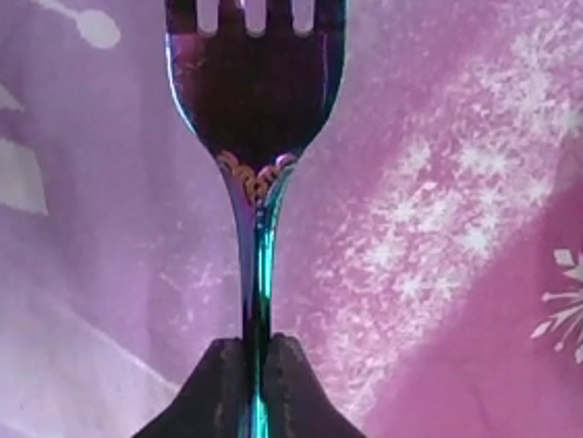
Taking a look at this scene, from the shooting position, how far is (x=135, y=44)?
141 mm

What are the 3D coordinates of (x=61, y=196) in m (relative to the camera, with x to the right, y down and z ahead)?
(-0.044, -0.004, 0.152)

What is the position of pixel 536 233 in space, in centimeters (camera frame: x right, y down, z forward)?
(5.5, 0.3, 18.4)

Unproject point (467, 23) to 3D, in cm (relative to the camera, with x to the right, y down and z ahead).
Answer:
(3.3, -3.6, 15.5)

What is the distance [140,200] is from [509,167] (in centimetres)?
7.7

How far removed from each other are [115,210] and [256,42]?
0.168ft

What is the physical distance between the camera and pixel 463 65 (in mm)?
159

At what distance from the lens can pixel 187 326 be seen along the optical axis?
0.583ft

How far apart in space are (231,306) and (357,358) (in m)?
0.04

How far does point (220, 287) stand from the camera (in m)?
0.17

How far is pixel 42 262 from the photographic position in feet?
0.52

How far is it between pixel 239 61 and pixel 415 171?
0.06 metres

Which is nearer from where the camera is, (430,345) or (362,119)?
(362,119)

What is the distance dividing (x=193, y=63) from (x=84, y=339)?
7.6 centimetres

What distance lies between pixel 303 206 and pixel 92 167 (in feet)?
0.14

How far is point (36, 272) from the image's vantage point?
0.16 m

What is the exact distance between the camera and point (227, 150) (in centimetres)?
12.8

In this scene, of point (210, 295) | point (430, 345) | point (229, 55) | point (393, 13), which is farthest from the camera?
point (430, 345)

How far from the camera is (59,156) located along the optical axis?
14.8 cm

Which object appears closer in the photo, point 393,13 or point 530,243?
point 393,13

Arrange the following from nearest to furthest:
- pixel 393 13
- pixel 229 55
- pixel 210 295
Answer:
pixel 229 55, pixel 393 13, pixel 210 295

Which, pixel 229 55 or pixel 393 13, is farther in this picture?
pixel 393 13

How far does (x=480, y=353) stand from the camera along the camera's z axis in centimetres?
20.1
